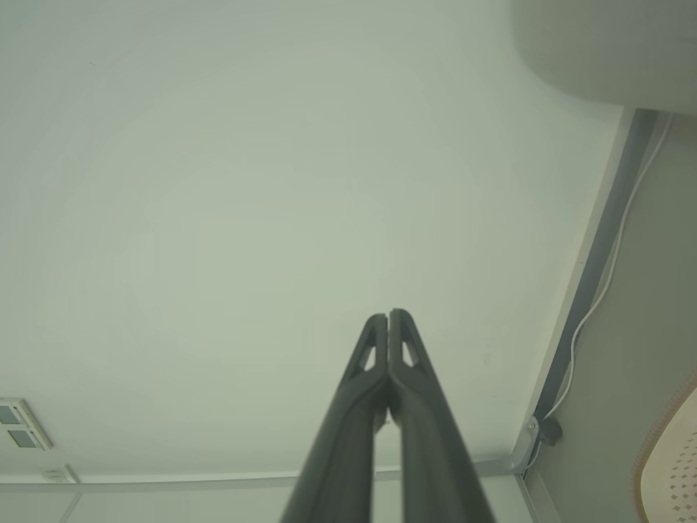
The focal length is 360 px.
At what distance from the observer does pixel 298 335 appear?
77.7 centimetres

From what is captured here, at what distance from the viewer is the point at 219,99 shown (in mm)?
586

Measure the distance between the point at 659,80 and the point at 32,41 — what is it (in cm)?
75.7

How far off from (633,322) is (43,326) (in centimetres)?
116.7

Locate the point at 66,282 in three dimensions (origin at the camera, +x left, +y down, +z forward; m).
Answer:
(0.537, 0.042, 0.719)

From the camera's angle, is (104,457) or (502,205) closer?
(502,205)

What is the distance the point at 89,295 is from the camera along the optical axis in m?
0.731

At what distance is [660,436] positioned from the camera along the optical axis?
37.2cm

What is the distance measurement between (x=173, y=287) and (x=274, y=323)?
203 mm

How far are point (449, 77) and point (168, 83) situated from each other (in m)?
0.430

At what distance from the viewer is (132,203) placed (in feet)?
2.148

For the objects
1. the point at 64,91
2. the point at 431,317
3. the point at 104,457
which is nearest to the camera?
the point at 64,91

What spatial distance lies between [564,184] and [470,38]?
12.10 inches

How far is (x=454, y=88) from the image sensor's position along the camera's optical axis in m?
0.577

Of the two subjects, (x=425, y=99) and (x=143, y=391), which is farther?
(x=143, y=391)

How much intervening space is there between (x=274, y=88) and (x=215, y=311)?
434 mm

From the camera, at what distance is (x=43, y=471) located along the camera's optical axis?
37.87 inches

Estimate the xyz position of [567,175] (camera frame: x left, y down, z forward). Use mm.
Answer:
(-405, -162, 634)

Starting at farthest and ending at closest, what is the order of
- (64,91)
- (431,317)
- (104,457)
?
(104,457)
(431,317)
(64,91)

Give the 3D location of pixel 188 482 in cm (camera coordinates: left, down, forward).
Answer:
(44.5, 61.2, 97.6)

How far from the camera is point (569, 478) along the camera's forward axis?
775 millimetres

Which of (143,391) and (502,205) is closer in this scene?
(502,205)

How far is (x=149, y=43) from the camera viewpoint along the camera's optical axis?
554mm
